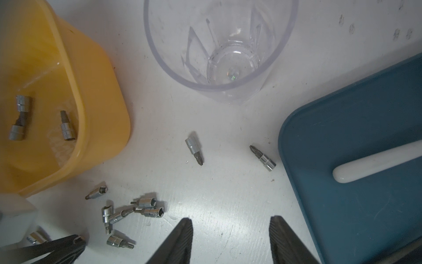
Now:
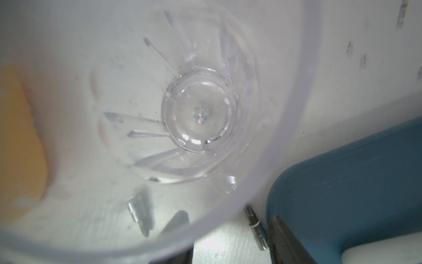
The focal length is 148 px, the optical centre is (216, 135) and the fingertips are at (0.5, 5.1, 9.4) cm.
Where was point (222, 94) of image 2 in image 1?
[248, 58]
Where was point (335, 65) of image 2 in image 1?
[330, 33]
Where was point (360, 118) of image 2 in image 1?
[348, 71]
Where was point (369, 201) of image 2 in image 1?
[353, 133]
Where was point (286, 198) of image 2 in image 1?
[288, 134]
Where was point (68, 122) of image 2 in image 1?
[140, 88]
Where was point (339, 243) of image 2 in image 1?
[331, 164]
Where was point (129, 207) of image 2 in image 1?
[187, 142]
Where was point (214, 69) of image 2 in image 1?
[242, 41]
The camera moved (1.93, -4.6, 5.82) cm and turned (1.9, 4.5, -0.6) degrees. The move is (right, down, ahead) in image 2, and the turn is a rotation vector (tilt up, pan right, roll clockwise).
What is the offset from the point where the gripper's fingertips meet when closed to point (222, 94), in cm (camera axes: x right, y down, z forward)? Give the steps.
In image 1: (248, 58)
Lens distortion: small, but non-square pixels can throw off triangulation
Depth by eye ~ 11.9 cm
Right of the camera ~ 0.5 cm
Down from the camera ~ -3.1 cm
From the fingertips = (right, down, depth) - fingertips = (0.5, -3.1, 11.9) - (0.5, 5.1, 9.4) = (0.0, -8.2, 2.5) cm
Between the fingers? no
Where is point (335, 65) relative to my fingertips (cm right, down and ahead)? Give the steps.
In image 1: (330, 33)
Lens distortion: small
Corrected for the turn = (330, 33) rotated by (-1.9, -4.5, 0.6) degrees = (311, 46)
Shift in x = 311 - 335 = -24 px
Pixels from centre = 311 - 216 = 95 px
Depth = (focal length * move right - pixels from centre * move ahead) / shift = (148 * 1.93 - 95 * 5.82) / (-24) = (285.64 - 552.9) / (-24) = -267.26 / (-24) = 11.1 cm
Right of the camera ~ 9.0 cm
Down from the camera ~ -5.0 cm
From the fingertips = (right, down, depth) - fingertips = (9.0, -5.0, 11.1) - (0.5, 5.1, 9.4) = (8.5, -10.1, 1.7) cm
Between the fingers? no
